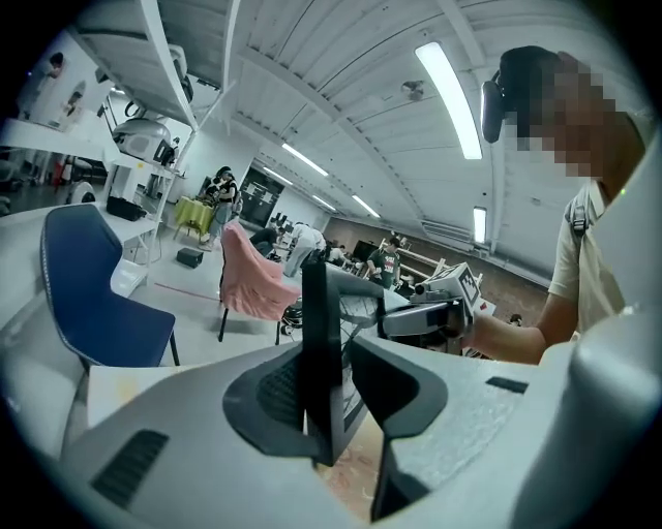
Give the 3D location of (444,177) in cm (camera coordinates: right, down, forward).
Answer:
(174.3, -140.4, 196.8)

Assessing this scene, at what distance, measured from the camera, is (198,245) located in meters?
2.03

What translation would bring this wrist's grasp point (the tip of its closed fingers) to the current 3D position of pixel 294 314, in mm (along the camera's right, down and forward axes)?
(-424, 462, 1456)

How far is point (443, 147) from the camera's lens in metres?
1.45

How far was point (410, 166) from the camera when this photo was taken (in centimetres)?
222.8

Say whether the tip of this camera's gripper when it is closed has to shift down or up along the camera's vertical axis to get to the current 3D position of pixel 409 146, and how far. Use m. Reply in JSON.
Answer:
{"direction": "up", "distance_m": 1.776}

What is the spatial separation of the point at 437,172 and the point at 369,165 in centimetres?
131.4

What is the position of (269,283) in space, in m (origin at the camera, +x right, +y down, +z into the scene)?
(-0.429, 0.120, 0.990)

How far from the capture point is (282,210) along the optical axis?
15.822 feet

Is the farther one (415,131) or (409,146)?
(409,146)

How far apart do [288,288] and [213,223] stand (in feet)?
6.86

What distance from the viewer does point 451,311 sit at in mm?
194

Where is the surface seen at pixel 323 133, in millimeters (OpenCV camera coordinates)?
(-196, -2414, 2341)

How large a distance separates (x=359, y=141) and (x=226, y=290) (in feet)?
8.90

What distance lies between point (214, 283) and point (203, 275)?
0.20 meters

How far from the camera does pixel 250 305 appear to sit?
101.9 centimetres

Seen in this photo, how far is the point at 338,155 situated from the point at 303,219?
2613 mm

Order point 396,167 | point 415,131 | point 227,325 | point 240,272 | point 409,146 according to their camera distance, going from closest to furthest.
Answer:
1. point 240,272
2. point 227,325
3. point 415,131
4. point 409,146
5. point 396,167

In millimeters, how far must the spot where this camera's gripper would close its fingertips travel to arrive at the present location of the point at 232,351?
1275

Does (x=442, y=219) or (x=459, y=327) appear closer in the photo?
(x=459, y=327)

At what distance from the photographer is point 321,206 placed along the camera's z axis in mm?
5224

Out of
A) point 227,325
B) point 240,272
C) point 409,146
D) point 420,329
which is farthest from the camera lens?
point 409,146

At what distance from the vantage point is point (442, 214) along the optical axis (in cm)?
307.1

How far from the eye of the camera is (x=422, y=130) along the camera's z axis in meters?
1.40

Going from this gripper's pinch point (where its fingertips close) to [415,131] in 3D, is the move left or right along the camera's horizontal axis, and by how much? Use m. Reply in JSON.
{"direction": "right", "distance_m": 1.023}

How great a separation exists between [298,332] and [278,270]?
663 mm

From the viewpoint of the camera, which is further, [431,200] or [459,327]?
[431,200]
